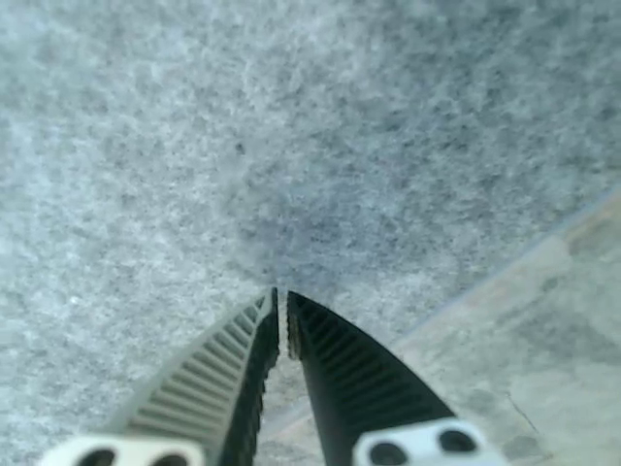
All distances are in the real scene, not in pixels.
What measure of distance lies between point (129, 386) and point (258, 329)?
0.068 metres

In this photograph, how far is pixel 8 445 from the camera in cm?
15.9

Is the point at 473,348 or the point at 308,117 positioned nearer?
the point at 308,117

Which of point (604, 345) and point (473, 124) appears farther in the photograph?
point (604, 345)

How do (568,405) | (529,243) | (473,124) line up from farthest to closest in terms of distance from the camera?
(568,405)
(529,243)
(473,124)

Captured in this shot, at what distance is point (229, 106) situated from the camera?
92 millimetres

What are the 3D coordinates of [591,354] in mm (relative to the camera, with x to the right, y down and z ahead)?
(98, 42, 153)

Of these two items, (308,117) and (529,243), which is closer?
(308,117)

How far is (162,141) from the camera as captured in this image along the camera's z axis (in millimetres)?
95

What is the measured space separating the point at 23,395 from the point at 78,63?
11.4 centimetres

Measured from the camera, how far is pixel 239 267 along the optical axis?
0.386 ft

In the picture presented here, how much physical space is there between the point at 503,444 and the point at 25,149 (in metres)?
0.201

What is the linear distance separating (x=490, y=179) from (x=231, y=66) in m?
0.066

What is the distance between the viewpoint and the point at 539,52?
90 millimetres

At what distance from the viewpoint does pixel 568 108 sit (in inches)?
3.85

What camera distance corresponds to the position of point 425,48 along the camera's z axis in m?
0.088

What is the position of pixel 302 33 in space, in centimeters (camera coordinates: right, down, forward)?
(-0.1, -3.8, 8.5)

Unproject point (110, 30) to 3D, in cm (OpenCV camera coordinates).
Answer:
(-3.7, -3.7, 8.2)

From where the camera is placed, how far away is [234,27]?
0.083 m

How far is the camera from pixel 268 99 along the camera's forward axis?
92mm

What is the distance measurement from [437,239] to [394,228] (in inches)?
0.50

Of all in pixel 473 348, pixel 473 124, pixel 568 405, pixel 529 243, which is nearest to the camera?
pixel 473 124
